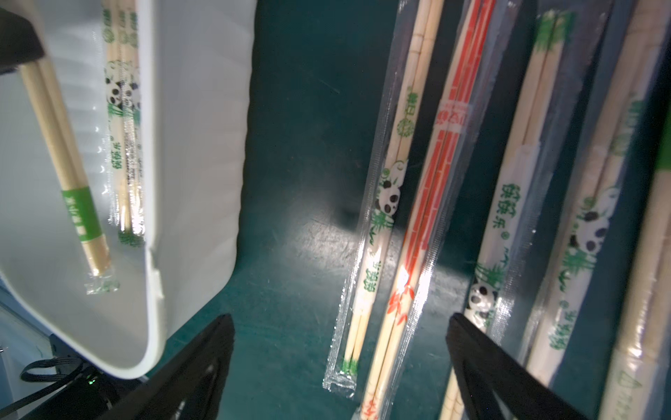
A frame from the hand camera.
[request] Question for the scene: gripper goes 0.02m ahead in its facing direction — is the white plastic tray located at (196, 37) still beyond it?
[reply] yes
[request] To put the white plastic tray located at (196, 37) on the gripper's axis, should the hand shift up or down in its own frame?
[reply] For pointing at the white plastic tray located at (196, 37), the required vertical shift in the gripper frame is up.
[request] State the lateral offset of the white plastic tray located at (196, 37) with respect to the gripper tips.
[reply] 54mm left to line up with the white plastic tray located at (196, 37).
